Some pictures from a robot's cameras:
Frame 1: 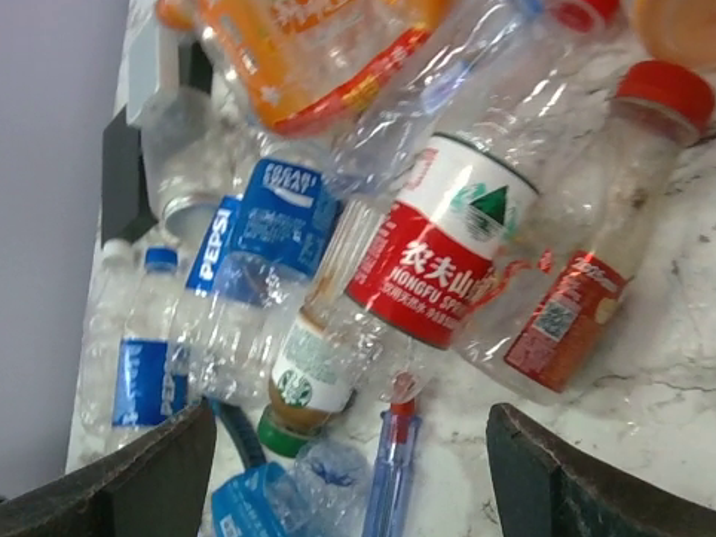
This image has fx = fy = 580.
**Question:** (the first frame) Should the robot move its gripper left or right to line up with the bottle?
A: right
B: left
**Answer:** A

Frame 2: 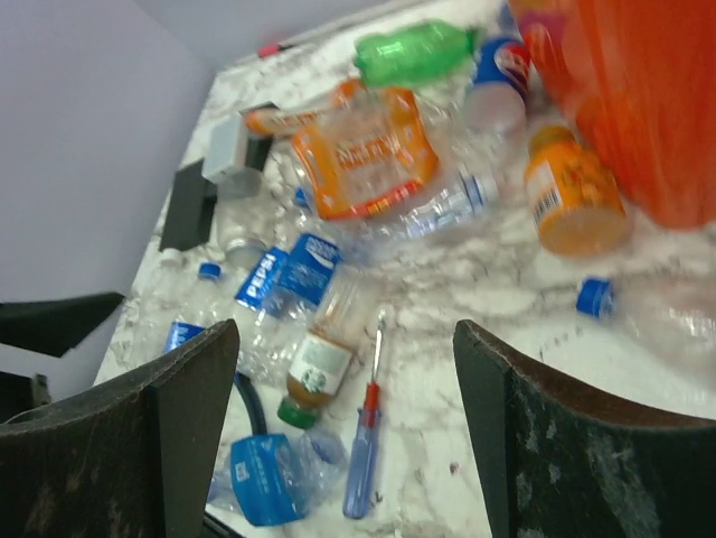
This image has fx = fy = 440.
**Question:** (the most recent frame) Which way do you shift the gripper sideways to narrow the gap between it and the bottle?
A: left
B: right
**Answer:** B

